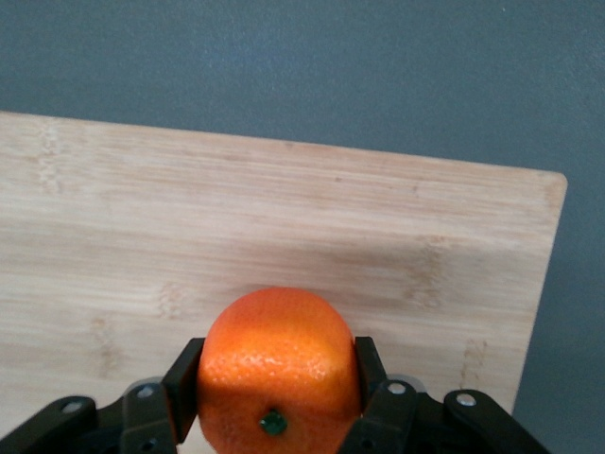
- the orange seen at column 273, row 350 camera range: 0.124 m
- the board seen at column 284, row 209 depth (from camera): 0.171 m
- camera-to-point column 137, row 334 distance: 0.186 m
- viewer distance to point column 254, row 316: 0.135 m
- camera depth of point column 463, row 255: 0.171 m
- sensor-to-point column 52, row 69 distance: 0.172 m
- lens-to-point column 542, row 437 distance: 0.202 m
